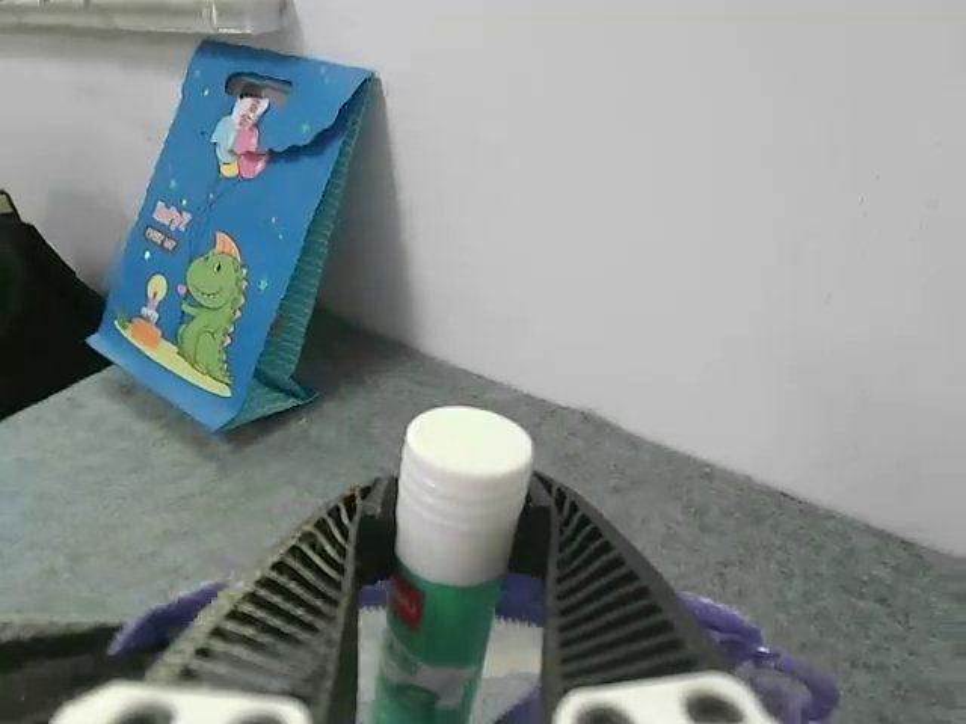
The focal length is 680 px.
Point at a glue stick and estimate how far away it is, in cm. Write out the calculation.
Location: (468, 459)
Endpoints: (397, 562), (501, 576)
Size in pixels = √((501 − 397)² + (576 − 562)²) = 105 px
Real size ≈ 1.8 cm
Depth = focal length × real size / size in pixels = 680 × 1.8 / 105 = 11.7 cm
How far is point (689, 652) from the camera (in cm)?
8.3
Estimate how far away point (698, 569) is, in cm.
37.1
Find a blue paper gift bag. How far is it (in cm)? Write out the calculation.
Location: (219, 267)
Endpoints: (192, 415), (261, 50)
Size in pixels = √((261 − 192)² + (415 − 50)²) = 371 px
Real size ≈ 27.1 cm
Depth = focal length × real size / size in pixels = 680 × 27.1 / 371 = 49.7 cm
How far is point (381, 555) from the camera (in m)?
0.117
